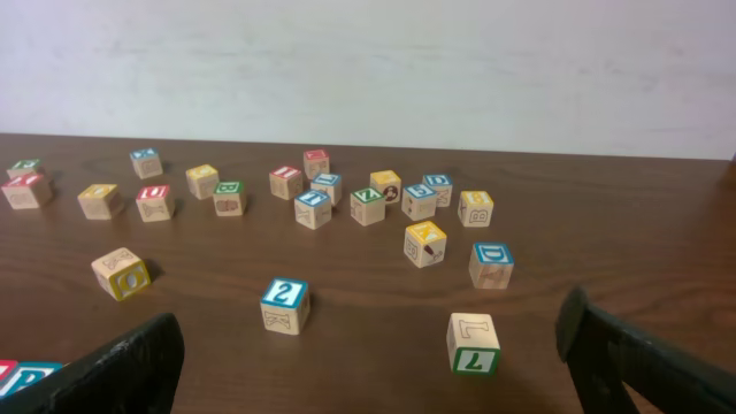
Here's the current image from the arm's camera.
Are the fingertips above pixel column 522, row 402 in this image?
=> yes
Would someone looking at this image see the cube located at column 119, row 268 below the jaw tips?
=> no
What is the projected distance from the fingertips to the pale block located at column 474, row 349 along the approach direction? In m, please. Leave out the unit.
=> 0.119
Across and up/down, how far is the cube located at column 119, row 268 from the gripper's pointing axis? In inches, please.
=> 8.2 to the left, 4.2 down
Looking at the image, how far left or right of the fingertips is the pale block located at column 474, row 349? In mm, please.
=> 74 to the right
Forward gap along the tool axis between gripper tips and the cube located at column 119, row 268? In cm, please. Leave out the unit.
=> 18.8
